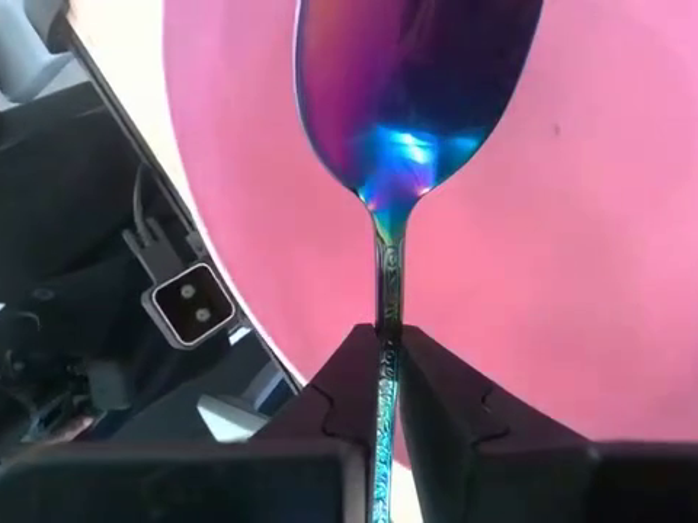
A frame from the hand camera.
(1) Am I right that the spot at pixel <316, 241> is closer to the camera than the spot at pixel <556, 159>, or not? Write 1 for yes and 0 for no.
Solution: 0
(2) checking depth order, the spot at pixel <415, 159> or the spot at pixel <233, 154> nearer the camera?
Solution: spot at pixel <415, 159>
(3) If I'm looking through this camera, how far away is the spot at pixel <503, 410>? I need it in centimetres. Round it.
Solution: 7
